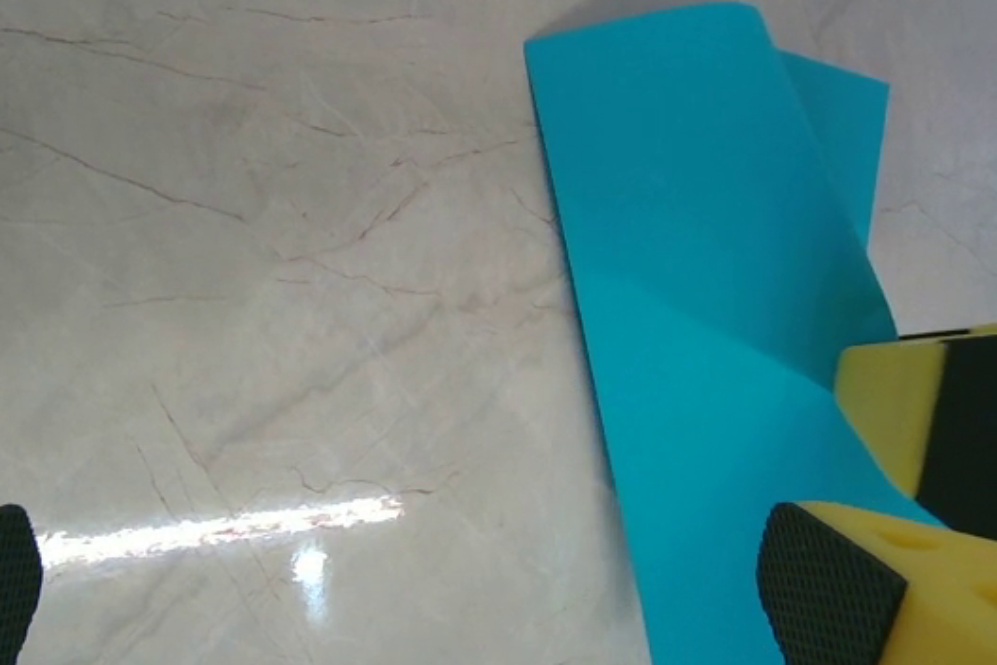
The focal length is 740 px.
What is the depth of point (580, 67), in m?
0.189
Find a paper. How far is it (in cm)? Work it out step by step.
Position in the image: (716, 212)
Edges: (596, 388), (892, 326)
Span in pixels = √((892 − 596)² + (388 − 326)²) = 302 px
Real span ≈ 7.7 cm
Depth = focal length × real span / span in pixels = 740 × 7.7 / 302 = 18.9 cm
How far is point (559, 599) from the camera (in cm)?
21.5
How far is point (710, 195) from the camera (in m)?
0.194
